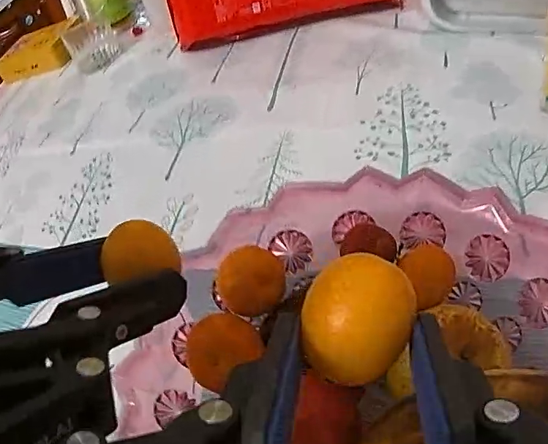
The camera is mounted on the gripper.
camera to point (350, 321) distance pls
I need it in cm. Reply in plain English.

In this image, the depth of point (350, 321) is roughly 10.9 centimeters.

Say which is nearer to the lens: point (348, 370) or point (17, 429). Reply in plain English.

Of point (348, 370) and point (17, 429), nearest the camera position is point (17, 429).

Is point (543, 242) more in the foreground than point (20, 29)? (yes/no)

Yes.

